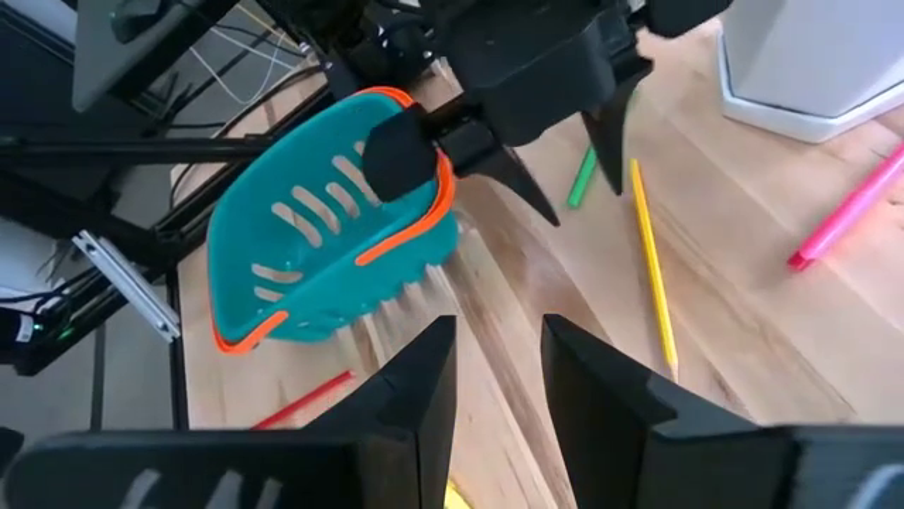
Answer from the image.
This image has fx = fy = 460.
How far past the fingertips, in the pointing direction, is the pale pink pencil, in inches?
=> Around 7.1 in
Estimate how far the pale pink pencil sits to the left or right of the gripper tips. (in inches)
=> 9.4 in to the right
